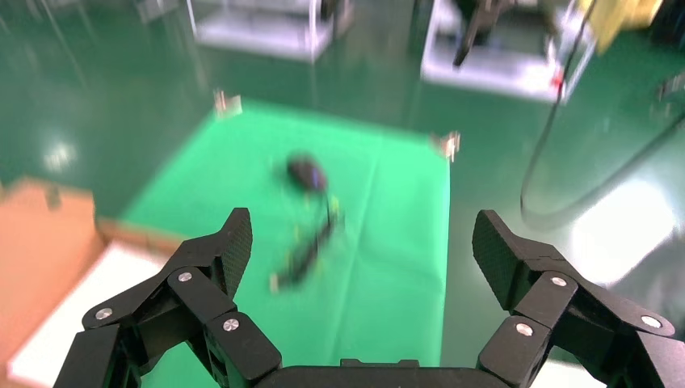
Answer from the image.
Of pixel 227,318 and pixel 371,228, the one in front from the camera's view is pixel 227,318.
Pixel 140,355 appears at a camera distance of 3.8 inches.
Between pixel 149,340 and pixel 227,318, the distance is 1.1 inches.
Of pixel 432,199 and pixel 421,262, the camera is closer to pixel 421,262.
